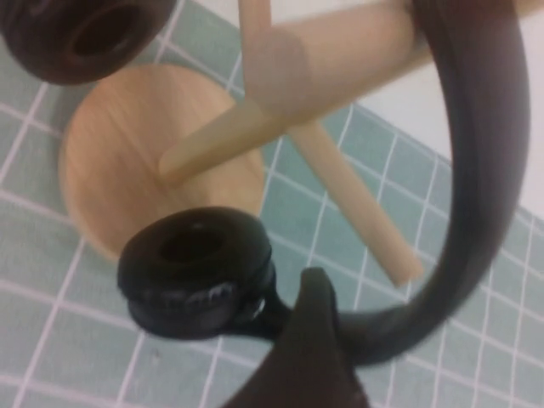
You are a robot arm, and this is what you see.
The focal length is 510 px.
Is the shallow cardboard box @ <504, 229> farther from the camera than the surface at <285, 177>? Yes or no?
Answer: I can't spot any shallow cardboard box.
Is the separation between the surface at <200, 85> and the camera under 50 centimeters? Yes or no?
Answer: Yes.
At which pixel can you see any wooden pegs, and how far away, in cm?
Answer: <340, 183>, 18.4 centimeters
